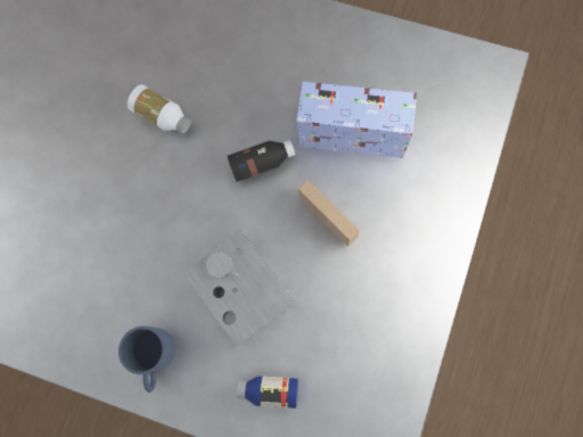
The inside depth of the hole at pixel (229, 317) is 2.4 centimetres.
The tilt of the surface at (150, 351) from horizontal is 0°.
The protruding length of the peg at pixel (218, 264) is 1.3 centimetres.
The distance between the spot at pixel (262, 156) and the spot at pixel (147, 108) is 23.9 centimetres.
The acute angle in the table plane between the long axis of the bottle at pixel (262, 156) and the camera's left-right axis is 19°.
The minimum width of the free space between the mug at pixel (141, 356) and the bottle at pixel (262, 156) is 29.9 centimetres.
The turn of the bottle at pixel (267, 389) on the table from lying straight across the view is 3°.
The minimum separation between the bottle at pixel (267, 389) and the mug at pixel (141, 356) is 12.9 centimetres.
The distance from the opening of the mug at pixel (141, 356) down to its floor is 6.5 centimetres.
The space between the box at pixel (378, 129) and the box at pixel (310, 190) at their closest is 8.2 centimetres.
